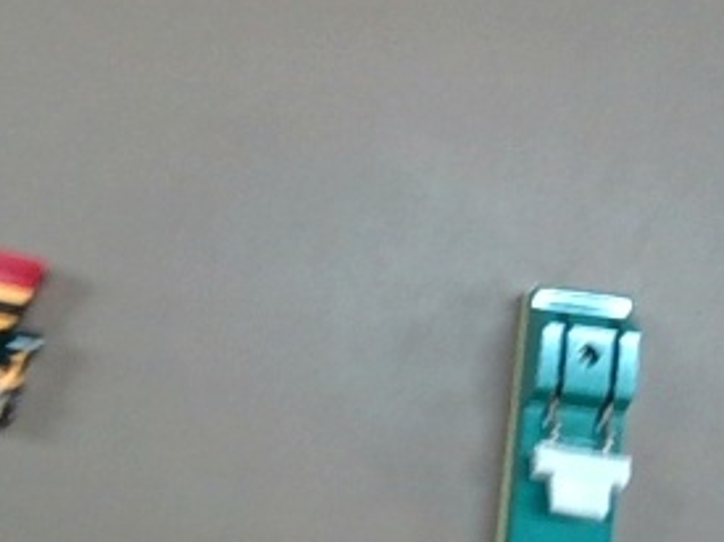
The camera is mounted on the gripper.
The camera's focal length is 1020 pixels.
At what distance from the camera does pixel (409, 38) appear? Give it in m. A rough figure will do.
0.48
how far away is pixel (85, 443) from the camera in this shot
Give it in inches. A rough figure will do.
18
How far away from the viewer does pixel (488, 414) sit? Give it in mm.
459
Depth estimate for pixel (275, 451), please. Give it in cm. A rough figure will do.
45
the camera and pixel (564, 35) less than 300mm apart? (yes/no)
no
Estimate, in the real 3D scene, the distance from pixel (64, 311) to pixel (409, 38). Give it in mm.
204
